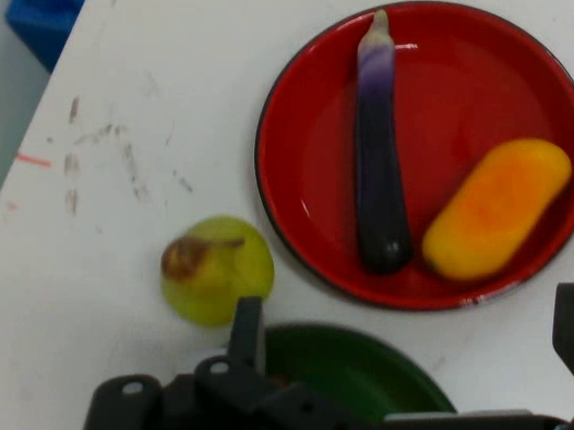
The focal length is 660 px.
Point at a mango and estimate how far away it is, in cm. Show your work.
Location: (495, 208)
Edges: (443, 276), (548, 142)
Apparent span = √((548 - 443)² + (276 - 142)²) = 170 px
Actual span ≈ 11.8 cm
Depth = focal length · actual span / apparent span = 660 · 11.8 / 170 = 45.8 cm
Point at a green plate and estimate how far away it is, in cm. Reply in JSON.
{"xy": [355, 372], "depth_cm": 45.0}
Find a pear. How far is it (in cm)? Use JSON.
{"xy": [216, 269], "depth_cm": 41.5}
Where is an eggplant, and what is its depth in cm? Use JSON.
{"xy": [379, 159], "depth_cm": 46.6}
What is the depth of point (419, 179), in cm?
50.5
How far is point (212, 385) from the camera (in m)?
0.129
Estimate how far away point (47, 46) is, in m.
0.757
